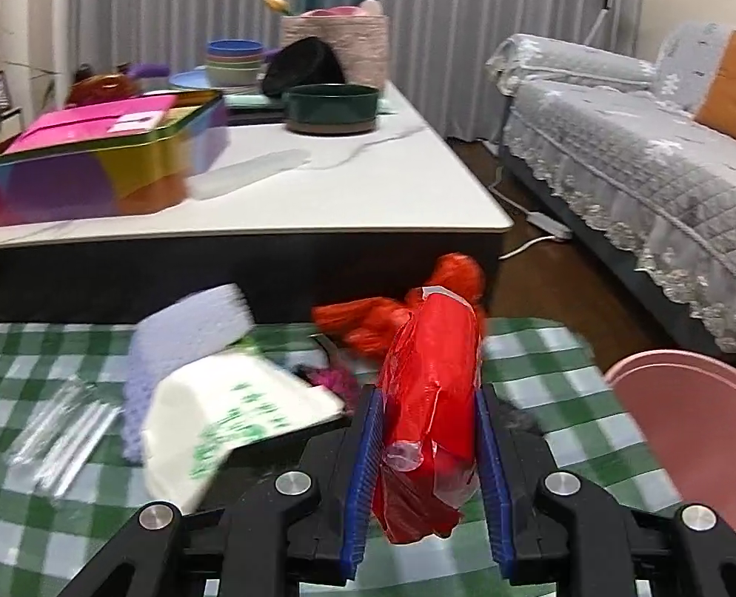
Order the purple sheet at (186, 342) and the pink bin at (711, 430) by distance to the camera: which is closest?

That's the purple sheet.

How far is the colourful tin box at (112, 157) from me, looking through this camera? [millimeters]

The depth is 345 mm.

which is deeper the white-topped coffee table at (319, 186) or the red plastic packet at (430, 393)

The white-topped coffee table sits farther back.

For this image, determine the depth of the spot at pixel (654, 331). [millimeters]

The depth is 903 mm.

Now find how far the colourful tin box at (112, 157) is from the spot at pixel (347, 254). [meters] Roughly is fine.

Best guess: 0.23 m.

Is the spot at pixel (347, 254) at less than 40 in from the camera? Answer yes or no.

yes

